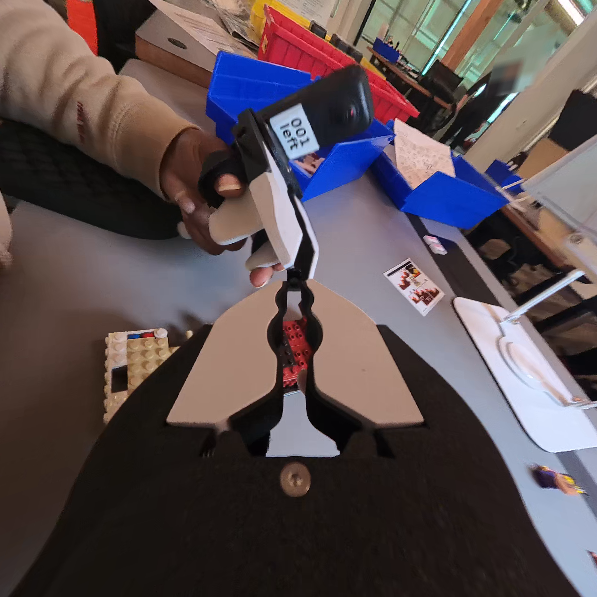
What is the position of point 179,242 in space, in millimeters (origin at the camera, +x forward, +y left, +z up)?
(260, 122, 57)

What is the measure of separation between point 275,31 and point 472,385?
28.84 inches

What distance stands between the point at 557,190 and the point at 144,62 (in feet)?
2.27

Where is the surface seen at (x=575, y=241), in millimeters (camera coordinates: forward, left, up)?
(309, -328, 67)

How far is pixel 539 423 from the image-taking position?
326 mm

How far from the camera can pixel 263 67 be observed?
41.3 cm

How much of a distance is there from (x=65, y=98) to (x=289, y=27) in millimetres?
752

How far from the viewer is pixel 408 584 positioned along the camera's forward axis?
38mm

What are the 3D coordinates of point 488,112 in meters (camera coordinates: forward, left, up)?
(3.644, -2.643, 2.601)

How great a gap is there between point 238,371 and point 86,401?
144 mm

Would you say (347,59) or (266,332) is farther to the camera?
(347,59)

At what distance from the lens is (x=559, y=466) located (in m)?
0.30

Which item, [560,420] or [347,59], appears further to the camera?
[347,59]

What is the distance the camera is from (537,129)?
413.2 cm

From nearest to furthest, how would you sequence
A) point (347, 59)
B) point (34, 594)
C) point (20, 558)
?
1. point (34, 594)
2. point (20, 558)
3. point (347, 59)

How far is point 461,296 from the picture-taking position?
0.45 metres

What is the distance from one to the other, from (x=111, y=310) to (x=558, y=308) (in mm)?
3796

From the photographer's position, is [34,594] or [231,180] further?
[231,180]

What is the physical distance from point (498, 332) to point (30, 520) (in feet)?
1.79

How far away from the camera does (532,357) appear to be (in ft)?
1.33

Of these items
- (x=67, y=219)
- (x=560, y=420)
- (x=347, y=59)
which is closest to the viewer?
(x=67, y=219)

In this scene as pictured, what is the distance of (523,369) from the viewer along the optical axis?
368mm

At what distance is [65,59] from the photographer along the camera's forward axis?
0.726ft
